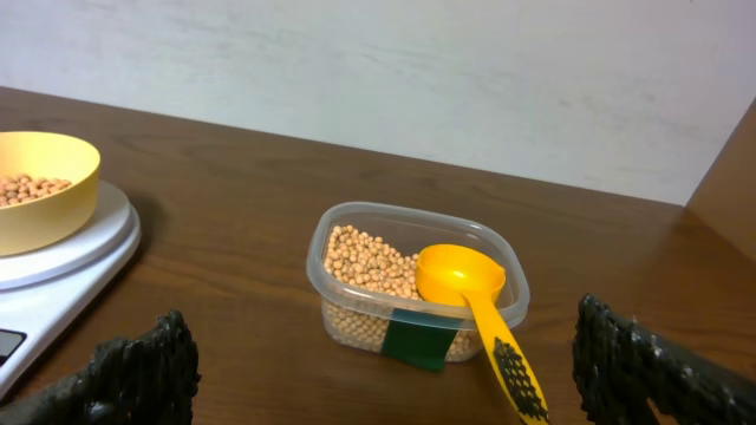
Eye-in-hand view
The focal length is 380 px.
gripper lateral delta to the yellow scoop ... 6.6 cm to the right
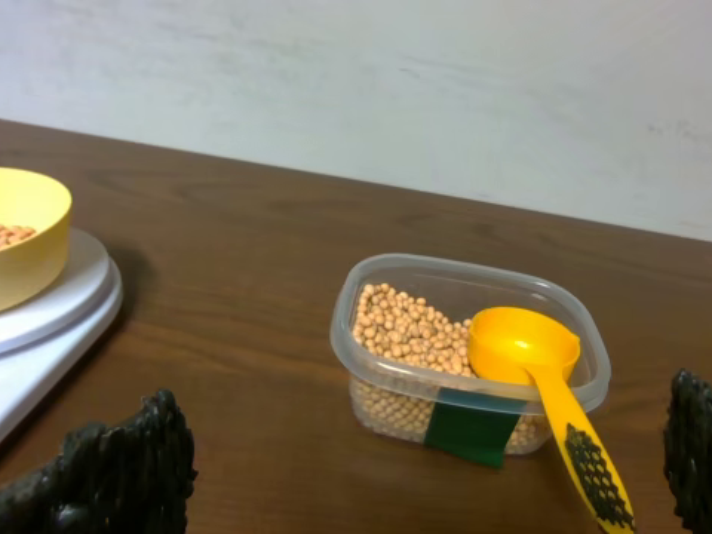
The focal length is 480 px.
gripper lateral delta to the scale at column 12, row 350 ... 22.6 cm to the left
